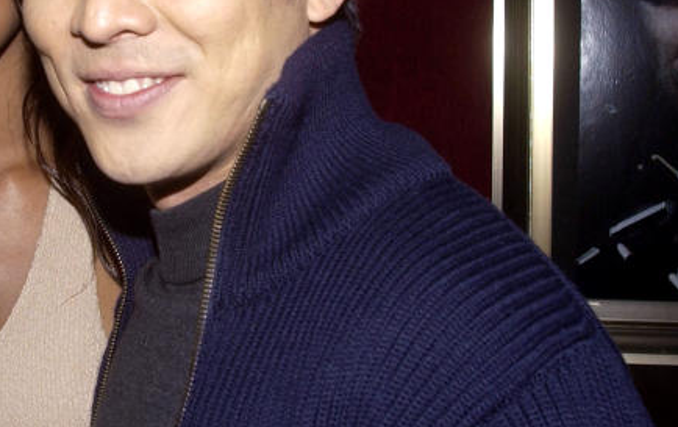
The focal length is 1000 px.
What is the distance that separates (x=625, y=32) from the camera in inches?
111

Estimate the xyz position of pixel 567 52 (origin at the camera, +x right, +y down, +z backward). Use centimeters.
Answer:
(64, -45, -282)

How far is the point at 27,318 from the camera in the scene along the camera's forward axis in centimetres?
144

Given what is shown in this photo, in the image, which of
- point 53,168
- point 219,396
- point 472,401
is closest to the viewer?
point 472,401

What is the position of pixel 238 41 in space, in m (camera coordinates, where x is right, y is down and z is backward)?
(-0.10, -0.17, -0.97)

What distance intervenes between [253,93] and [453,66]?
1.95 m

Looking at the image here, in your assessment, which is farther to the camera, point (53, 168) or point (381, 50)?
point (381, 50)

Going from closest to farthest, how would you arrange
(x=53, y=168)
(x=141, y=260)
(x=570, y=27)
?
(x=141, y=260) → (x=53, y=168) → (x=570, y=27)

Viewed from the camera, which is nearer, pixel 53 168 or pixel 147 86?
pixel 147 86

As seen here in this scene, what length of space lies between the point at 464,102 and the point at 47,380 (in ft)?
5.76

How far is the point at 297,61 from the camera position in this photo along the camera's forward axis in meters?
1.00

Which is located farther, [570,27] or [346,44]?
[570,27]

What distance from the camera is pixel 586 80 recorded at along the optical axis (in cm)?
284

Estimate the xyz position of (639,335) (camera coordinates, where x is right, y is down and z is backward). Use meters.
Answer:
(0.84, 0.34, -2.92)

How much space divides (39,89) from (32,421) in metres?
0.54

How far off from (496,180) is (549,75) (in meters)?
0.33

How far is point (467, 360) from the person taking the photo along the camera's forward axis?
79 centimetres

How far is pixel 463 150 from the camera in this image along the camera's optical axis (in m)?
2.90

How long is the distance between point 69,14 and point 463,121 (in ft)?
6.61

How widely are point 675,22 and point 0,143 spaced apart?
1.94 meters

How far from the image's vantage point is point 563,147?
9.41 feet

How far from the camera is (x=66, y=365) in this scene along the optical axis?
4.66ft

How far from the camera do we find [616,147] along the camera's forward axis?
9.41 ft
